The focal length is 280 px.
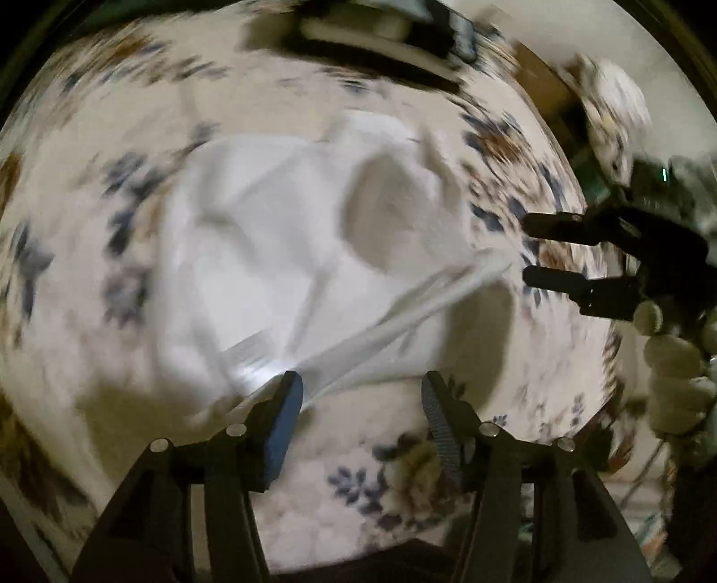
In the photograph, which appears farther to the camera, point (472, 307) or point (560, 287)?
point (472, 307)

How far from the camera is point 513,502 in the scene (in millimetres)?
41

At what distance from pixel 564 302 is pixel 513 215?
0.479 ft

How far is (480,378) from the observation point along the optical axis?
0.236m

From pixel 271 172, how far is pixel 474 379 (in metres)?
0.250

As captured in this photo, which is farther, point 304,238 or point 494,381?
point 494,381

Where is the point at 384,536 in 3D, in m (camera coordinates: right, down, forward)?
(0.024, 0.211, 0.181)

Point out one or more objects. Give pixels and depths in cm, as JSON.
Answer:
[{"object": "small white garment", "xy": [287, 251], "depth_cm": 18.7}]

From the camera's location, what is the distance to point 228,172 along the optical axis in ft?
0.595

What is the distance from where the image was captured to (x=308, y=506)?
166 mm

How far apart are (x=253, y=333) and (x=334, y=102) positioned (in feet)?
0.876

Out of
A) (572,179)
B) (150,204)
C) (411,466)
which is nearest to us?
(150,204)

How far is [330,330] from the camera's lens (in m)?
0.186

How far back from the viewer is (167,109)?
0.587 feet

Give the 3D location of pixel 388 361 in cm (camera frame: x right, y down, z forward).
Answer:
(2.2, 4.3, 20.1)

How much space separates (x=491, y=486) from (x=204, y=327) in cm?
17.1

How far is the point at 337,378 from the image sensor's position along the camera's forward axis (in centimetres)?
18.5

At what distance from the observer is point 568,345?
0.990ft
